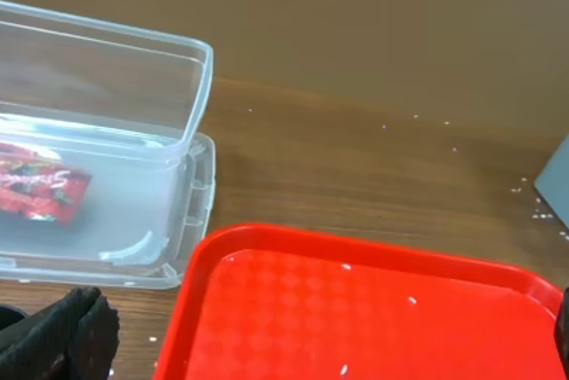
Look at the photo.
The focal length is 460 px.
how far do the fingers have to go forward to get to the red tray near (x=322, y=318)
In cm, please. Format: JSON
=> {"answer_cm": 15.3}
